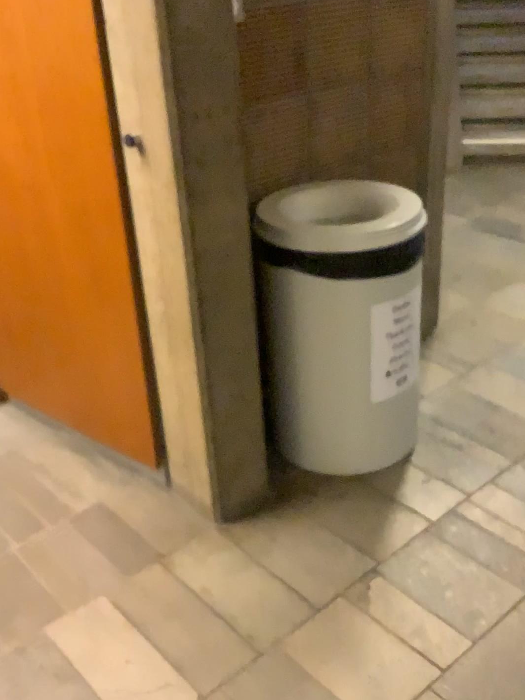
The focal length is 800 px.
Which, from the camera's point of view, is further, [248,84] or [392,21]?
[392,21]

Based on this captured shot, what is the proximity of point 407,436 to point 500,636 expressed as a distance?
703 millimetres

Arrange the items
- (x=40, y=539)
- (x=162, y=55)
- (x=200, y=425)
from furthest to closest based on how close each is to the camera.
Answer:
(x=40, y=539), (x=200, y=425), (x=162, y=55)

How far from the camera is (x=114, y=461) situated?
2.37 meters

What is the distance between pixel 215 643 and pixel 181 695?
141 mm

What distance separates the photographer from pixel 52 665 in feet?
5.77

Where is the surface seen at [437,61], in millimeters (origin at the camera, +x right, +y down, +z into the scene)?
(561, -927, 2516)

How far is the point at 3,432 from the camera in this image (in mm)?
2577

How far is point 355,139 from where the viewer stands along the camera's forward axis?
2.45 meters

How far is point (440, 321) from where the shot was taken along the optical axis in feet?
10.1

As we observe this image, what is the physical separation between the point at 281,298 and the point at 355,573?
2.30ft

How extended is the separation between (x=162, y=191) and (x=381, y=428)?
91 centimetres

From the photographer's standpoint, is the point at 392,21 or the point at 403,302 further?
the point at 392,21

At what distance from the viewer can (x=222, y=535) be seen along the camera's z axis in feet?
6.86

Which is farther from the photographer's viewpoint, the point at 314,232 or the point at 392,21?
the point at 392,21

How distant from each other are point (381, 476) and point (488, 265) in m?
1.60

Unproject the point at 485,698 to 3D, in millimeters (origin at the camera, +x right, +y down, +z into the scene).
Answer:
(445, 697, 1601)

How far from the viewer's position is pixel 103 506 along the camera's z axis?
2222 millimetres

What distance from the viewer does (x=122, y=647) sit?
5.86ft

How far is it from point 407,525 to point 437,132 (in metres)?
1.35

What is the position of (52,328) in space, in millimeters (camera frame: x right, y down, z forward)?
(-609, -62, 2341)

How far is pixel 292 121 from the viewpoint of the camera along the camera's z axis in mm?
2270

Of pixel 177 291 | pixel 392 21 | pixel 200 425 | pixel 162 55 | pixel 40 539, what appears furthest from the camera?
pixel 392 21
